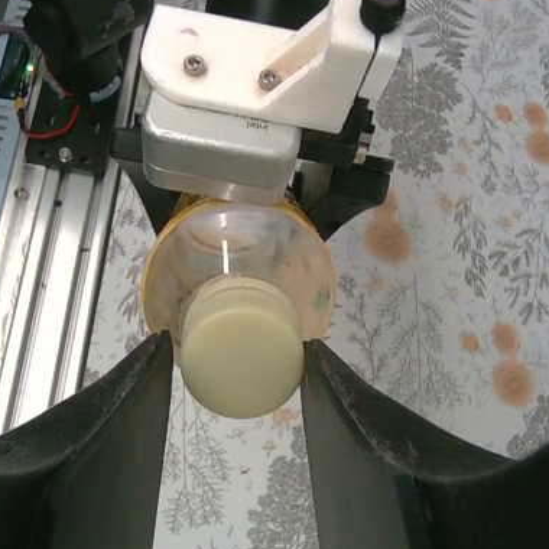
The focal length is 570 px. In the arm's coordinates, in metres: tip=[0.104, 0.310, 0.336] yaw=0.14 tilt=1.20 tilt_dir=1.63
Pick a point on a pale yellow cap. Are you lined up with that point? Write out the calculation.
Pale yellow cap: at (243, 333)
Going straight down, the gripper lands at: (234, 349)
Error right in the picture ≈ -0.001 m
Error up in the picture ≈ 0.000 m
Picture right, in the arm's axes = (cos(yaw), sin(yaw)) = (cos(0.14), sin(0.14)) = (0.990, 0.140)
Picture up, in the arm's axes = (-sin(yaw), cos(yaw)) = (-0.140, 0.990)
Move = error right * picture right + error up * picture up = -0.001 * (0.990, 0.140) + 0.000 * (-0.140, 0.990) = (-0.001, 0.000) m
Target = tip + move = (0.104, 0.310) + (-0.001, 0.000) = (0.103, 0.310) m
Distance to move = sqrt((-0.001)^2 + 0.000^2) = 0.001 m
Lined up (within 0.02 m)? 0.001 < 0.02, so yes
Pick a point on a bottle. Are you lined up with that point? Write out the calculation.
Bottle: at (240, 282)
Going straight down, the gripper lands at: (234, 349)
Error right in the picture ≈ -0.001 m
Error up in the picture ≈ 0.015 m
Picture right, in the arm's axes = (cos(yaw), sin(yaw)) = (cos(0.14), sin(0.14)) = (0.990, 0.140)
Picture up, in the arm's axes = (-sin(yaw), cos(yaw)) = (-0.140, 0.990)
Move = error right * picture right + error up * picture up = -0.001 * (0.990, 0.140) + 0.015 * (-0.140, 0.990) = (-0.003, 0.015) m
Target = tip + move = (0.104, 0.310) + (-0.003, 0.015) = (0.101, 0.325) m
Distance to move = sqrt((-0.003)^2 + 0.015^2) = 0.015 m
Lined up (within 0.02 m)? 0.015 < 0.02, so yes
